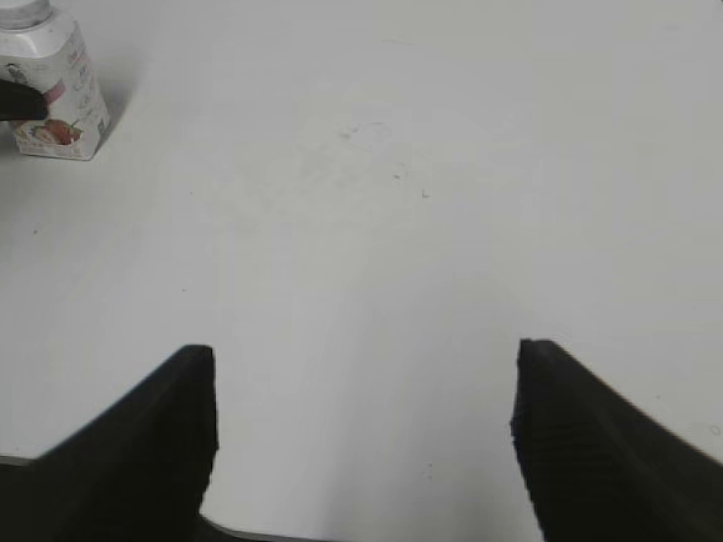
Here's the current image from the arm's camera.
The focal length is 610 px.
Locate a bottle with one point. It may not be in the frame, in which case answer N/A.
[59, 88]
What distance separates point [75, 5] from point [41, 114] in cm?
23.1 centimetres
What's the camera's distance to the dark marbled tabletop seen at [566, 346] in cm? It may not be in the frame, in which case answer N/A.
N/A
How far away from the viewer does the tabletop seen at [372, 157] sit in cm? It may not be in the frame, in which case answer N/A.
48.8 centimetres
